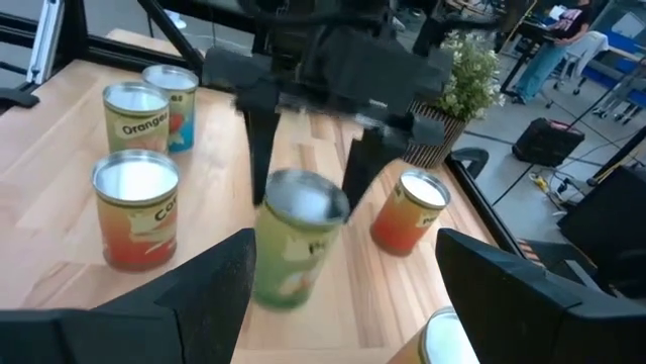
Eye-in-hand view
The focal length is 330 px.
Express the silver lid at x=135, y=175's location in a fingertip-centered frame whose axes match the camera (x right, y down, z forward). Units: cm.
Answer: -16.9, -2.6, 16.9
